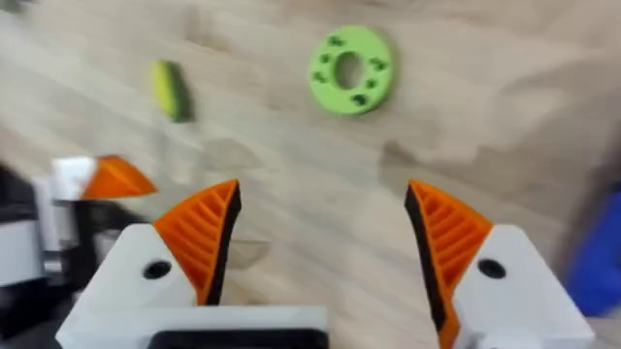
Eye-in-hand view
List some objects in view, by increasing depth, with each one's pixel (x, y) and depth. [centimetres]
- blue plastic object: [594, 282]; 29.2 cm
- green ring: [376, 56]; 34.8 cm
- yellow and green object: [170, 88]; 46.1 cm

